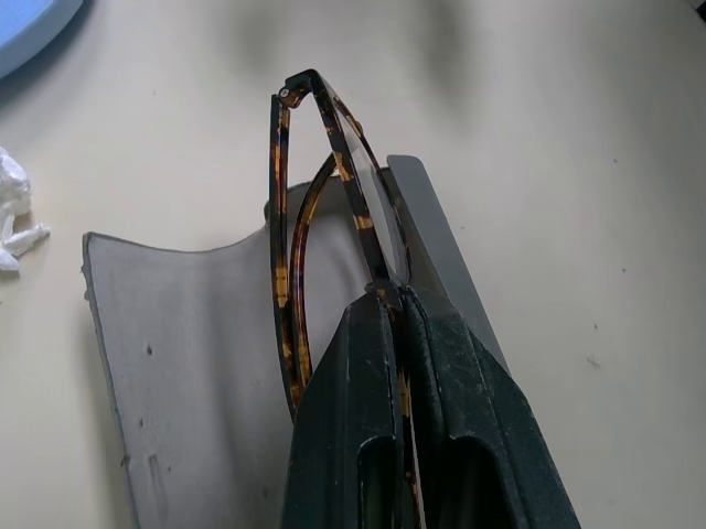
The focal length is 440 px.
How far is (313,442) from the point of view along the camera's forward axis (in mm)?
60

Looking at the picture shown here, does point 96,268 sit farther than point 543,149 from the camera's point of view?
No

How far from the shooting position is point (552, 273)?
159 mm

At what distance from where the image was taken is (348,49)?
0.613 ft

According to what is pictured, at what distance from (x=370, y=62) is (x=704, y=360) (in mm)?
170

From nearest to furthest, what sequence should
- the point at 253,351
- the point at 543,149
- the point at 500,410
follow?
1. the point at 500,410
2. the point at 253,351
3. the point at 543,149

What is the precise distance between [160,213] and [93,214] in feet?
0.086

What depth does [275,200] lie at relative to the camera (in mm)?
116

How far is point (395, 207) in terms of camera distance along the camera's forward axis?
0.134m

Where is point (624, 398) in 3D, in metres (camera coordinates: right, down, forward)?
(0.092, 0.045, 0.146)

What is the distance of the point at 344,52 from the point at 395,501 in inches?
7.01

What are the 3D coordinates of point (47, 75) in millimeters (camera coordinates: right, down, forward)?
(-129, -82, 183)

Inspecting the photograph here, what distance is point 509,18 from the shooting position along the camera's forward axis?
0.193m

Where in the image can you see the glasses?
[299, 265]

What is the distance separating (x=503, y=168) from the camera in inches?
6.73

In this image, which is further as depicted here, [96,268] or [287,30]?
[287,30]

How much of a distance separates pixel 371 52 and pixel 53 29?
0.433ft

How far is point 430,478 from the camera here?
6.2cm
